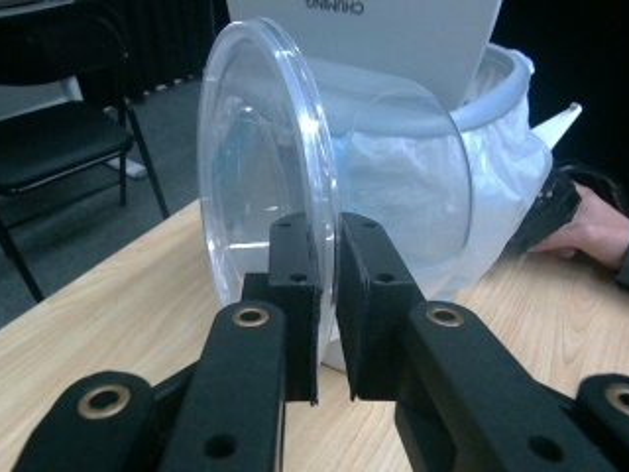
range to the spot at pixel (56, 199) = 157 cm
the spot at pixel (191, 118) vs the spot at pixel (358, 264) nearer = the spot at pixel (358, 264)
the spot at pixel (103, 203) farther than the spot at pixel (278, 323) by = 154 cm
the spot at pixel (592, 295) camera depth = 48 cm
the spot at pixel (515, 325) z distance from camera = 45 cm
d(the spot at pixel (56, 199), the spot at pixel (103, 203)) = 17 cm
